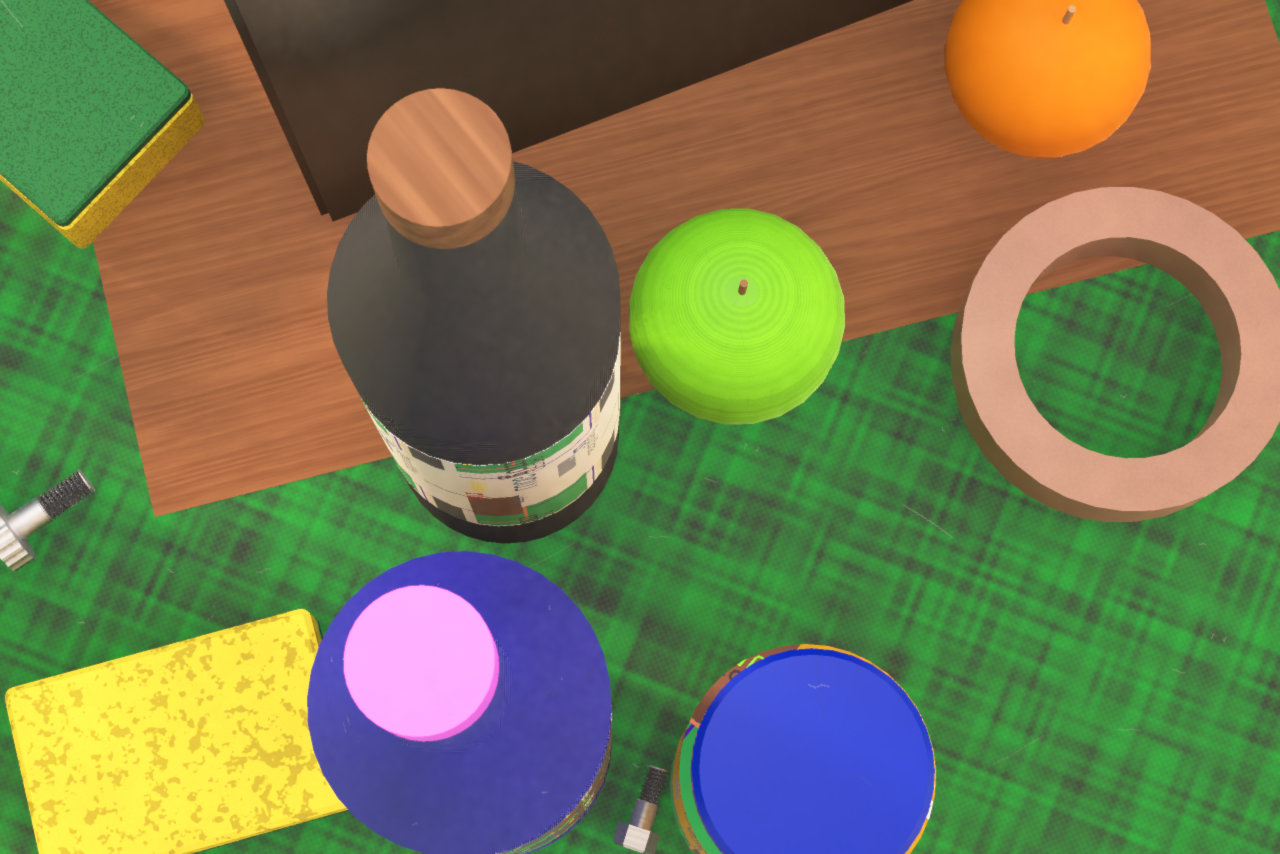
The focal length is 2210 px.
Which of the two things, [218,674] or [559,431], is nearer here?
[559,431]

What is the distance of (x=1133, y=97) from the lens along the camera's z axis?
0.733 meters

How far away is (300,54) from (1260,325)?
1.094 ft

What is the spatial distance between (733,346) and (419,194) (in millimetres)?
252

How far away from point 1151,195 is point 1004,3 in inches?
3.32

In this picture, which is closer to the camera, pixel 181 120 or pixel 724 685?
pixel 724 685

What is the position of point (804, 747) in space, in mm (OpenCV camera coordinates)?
(45, 88, 603)

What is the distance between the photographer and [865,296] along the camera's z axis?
76.5 cm

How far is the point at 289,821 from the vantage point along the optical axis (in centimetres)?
70.5

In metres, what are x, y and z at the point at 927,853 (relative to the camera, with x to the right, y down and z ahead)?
(0.095, 0.141, 0.728)

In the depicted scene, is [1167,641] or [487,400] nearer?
[487,400]

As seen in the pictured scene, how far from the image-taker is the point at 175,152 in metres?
0.768

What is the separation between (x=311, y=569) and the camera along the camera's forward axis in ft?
2.442

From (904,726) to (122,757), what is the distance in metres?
0.260

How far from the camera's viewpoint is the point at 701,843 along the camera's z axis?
2.024ft

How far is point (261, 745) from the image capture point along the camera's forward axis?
708 millimetres

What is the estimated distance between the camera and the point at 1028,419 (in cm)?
73.2
